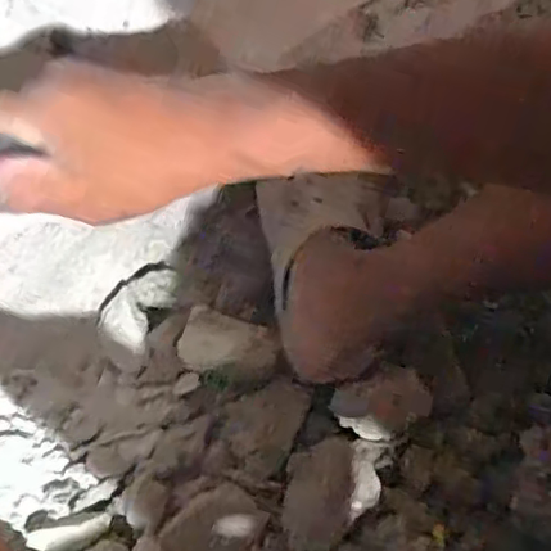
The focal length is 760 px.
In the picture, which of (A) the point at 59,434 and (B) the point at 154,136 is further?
(A) the point at 59,434

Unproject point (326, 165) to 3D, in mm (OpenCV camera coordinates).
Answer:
(25, -53, 360)

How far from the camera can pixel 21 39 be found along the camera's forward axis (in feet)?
1.589

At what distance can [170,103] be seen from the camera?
0.353 meters

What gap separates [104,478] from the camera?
67.3 cm

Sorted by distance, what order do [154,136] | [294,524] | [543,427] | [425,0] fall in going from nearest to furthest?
[154,136] → [294,524] → [543,427] → [425,0]

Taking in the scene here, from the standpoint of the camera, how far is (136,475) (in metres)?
0.678

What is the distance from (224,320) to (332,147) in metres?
0.385

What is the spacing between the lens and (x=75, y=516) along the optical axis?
2.126ft

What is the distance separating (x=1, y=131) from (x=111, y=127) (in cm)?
4.7

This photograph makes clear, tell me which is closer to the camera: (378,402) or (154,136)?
(154,136)

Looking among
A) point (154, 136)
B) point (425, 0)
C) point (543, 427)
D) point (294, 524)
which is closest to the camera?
point (154, 136)

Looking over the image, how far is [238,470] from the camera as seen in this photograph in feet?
2.192

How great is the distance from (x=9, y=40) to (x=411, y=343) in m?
0.431

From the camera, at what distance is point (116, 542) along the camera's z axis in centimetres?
63.1

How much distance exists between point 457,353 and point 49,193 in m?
0.471

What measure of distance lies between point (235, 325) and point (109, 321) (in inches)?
4.58

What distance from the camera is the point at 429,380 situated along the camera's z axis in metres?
0.713

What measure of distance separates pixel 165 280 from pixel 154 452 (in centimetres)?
16.5

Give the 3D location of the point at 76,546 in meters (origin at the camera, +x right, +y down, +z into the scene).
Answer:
(-0.159, 0.216, 0.630)

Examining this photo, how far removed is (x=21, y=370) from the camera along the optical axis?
0.709 meters

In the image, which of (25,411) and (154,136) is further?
(25,411)

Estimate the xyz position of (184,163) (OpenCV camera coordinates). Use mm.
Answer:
(-42, -52, 352)
